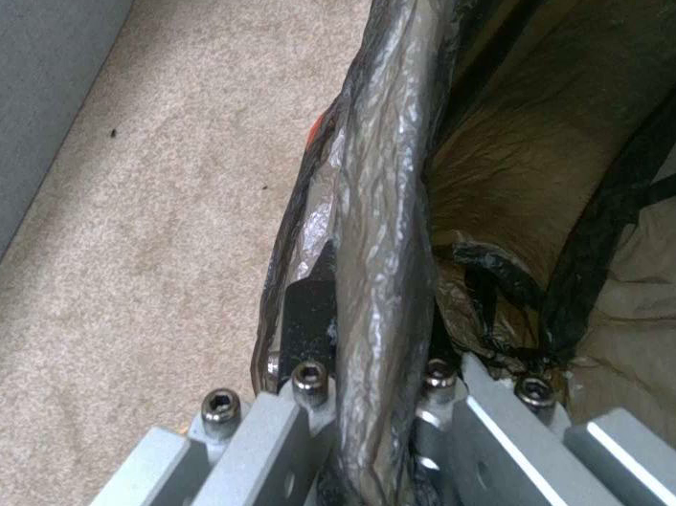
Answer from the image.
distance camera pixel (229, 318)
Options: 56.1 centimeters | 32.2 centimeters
56.1 centimeters

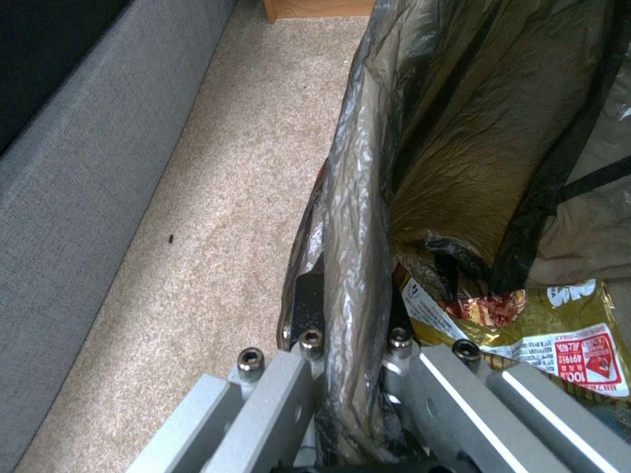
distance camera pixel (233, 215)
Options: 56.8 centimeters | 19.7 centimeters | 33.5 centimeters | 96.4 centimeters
56.8 centimeters

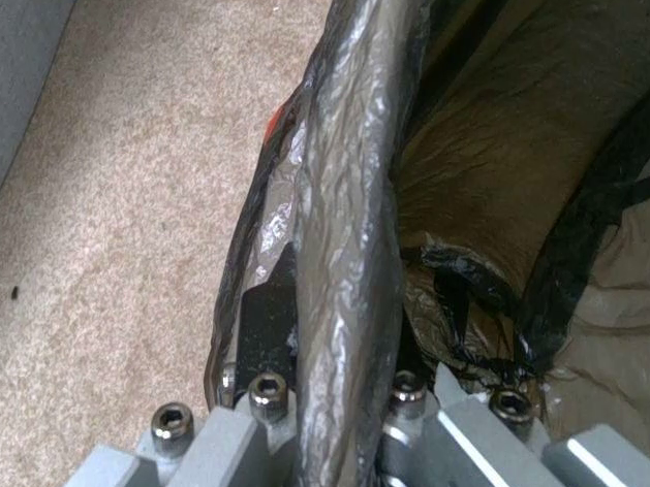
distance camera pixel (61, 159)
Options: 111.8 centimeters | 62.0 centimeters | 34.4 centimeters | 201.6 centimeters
62.0 centimeters

